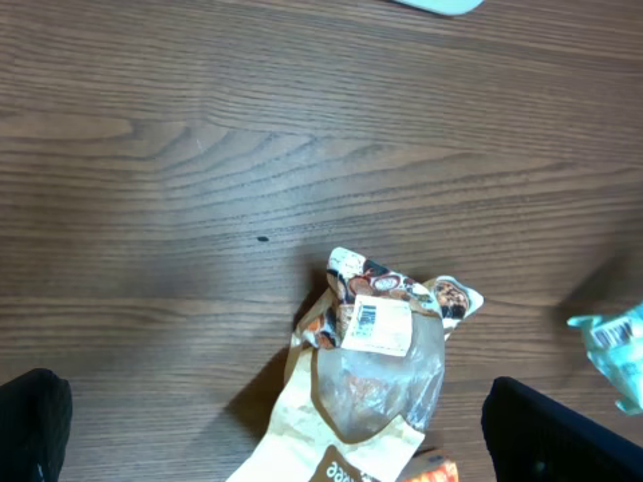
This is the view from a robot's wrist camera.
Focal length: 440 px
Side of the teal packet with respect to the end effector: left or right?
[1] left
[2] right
[2] right
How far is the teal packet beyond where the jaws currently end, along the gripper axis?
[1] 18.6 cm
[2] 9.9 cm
[1] 18.6 cm
